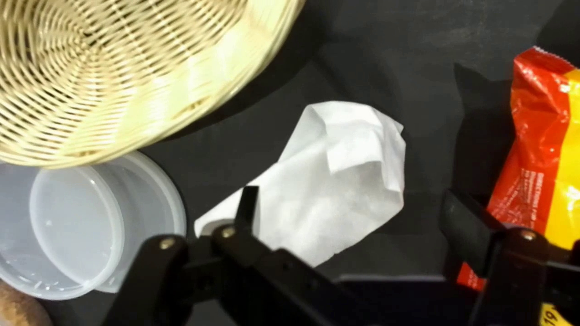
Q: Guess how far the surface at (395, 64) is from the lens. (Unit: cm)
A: 21.0 cm, roughly.
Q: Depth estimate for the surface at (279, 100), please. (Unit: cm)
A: It's about 22.3 cm away.
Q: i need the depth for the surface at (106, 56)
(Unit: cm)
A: The depth is 22.4 cm.
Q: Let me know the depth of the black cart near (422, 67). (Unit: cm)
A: About 20.9 cm.
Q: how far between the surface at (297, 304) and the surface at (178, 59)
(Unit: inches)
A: The distance is about 7.5 in.
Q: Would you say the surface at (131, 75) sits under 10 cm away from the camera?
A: No
